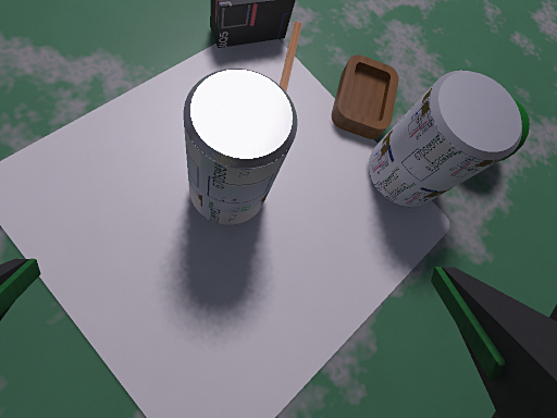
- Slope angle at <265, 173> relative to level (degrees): 90 deg
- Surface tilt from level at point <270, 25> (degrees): 90 deg
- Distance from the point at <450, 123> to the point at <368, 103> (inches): 5.2 in
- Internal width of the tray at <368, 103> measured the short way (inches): 1.5 in
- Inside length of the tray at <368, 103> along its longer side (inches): 2.4 in
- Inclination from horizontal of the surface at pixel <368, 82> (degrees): 0 deg
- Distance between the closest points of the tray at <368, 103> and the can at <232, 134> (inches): 3.8 in
